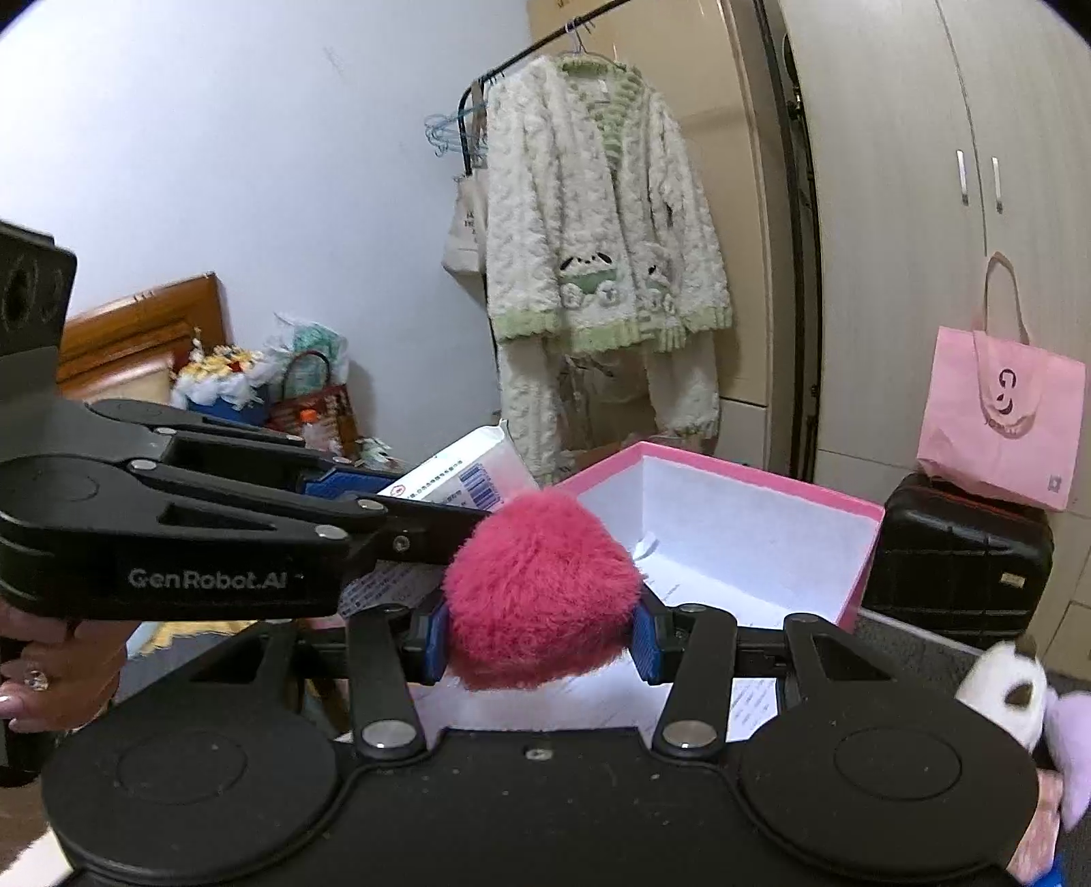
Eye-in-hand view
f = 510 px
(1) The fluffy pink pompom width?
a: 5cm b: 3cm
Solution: a
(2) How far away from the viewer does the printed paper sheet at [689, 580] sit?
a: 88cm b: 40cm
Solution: b
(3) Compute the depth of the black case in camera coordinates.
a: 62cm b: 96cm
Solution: a
